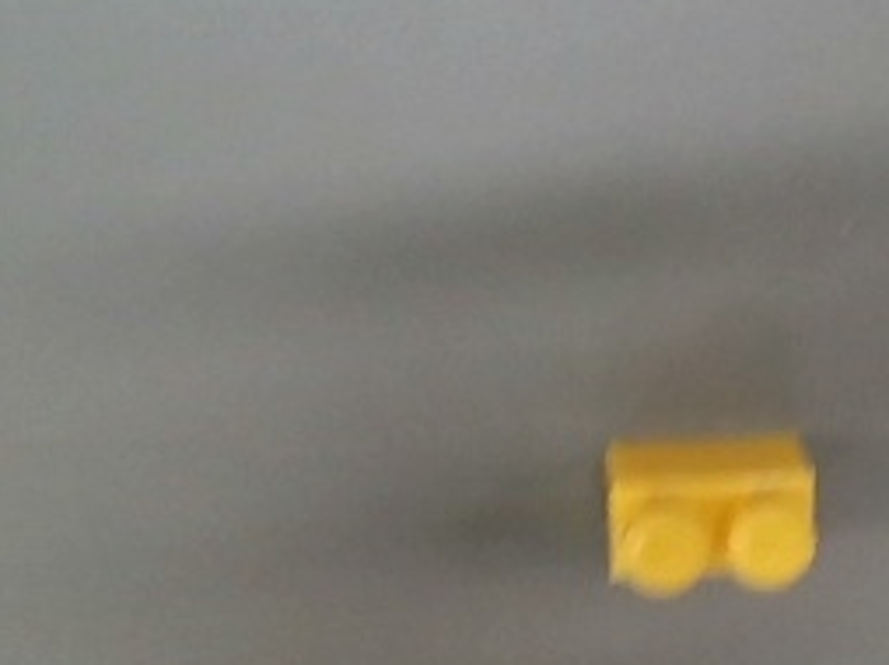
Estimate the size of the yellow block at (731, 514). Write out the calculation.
Physical size ≈ 6.1 cm
Endpoints: (612, 520), (814, 511)
Size in the image = sqrt((814 - 612)^2 + (520 - 511)^2) = 202 px
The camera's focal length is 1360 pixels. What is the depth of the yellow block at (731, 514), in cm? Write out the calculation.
Depth = focal length * physical size / size in the image = 1360 * 6.1 / 202 = 41.1 cm
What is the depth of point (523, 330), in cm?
42.9
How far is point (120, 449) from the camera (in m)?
0.432
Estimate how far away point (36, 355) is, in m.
0.421
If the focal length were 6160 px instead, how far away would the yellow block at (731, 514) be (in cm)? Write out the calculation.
Depth = focal length * physical size / size in the image = 6160 * 6.1 / 202 = 186.0 cm
